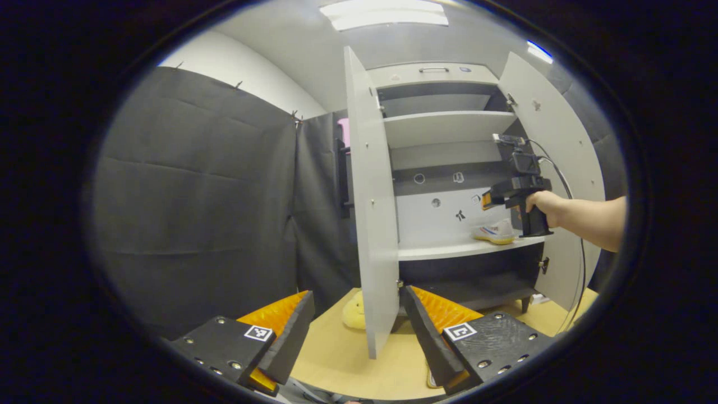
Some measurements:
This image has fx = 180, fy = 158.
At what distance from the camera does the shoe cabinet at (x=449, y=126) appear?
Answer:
54.7 centimetres
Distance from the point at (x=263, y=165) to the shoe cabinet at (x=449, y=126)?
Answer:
105.3 centimetres
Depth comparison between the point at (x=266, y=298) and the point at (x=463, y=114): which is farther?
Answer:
The point at (x=266, y=298)
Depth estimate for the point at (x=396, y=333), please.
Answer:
42.1 centimetres
